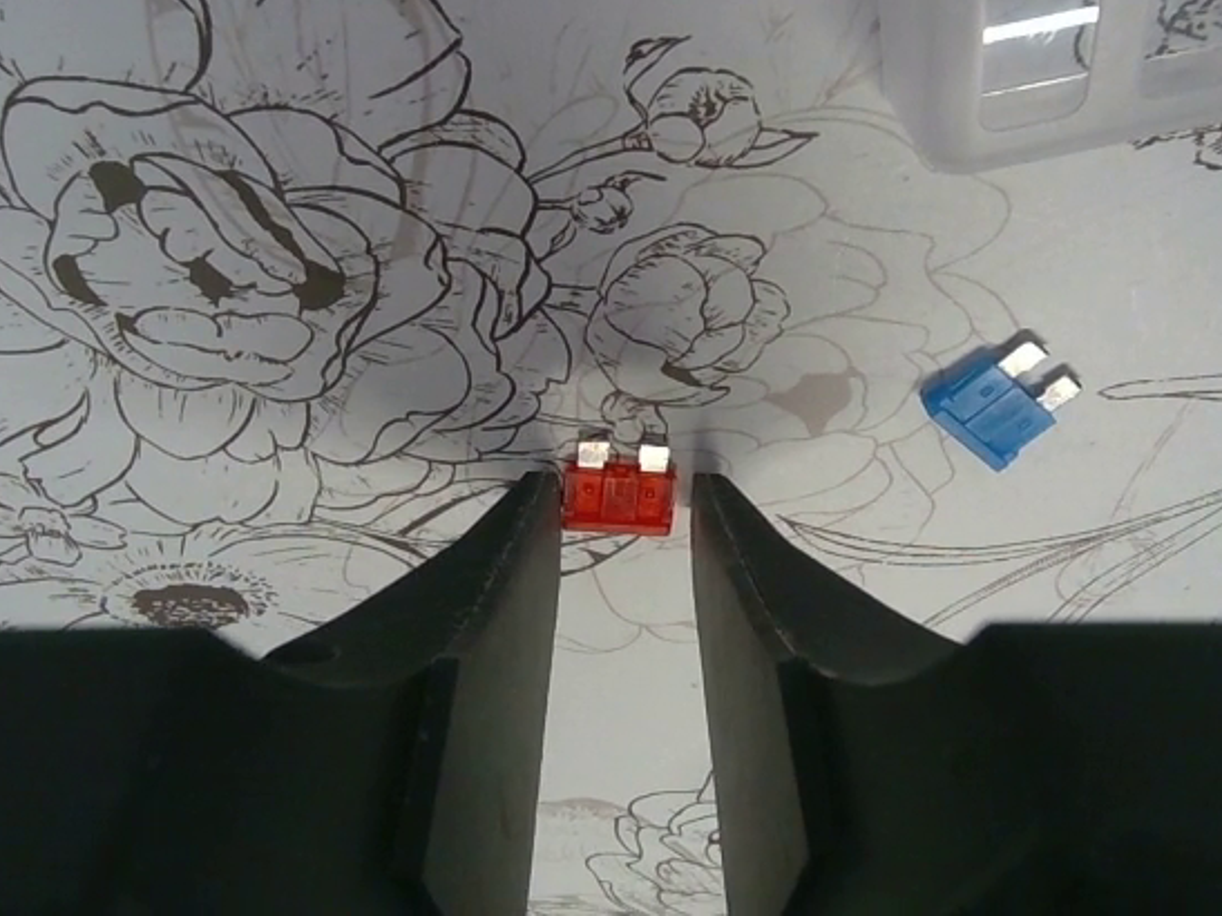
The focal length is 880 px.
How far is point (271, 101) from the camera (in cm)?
10.9
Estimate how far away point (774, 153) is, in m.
0.113
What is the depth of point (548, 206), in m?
0.118
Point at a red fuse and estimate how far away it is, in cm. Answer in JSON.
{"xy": [615, 492], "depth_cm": 14.9}
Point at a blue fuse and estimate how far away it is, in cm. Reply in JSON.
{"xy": [981, 401], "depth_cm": 13.6}
